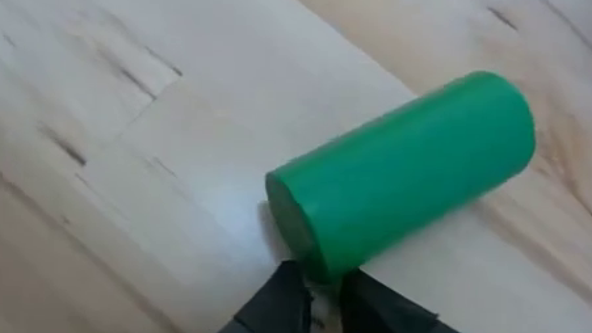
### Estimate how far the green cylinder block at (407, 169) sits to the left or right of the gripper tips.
Right 0.6 inches

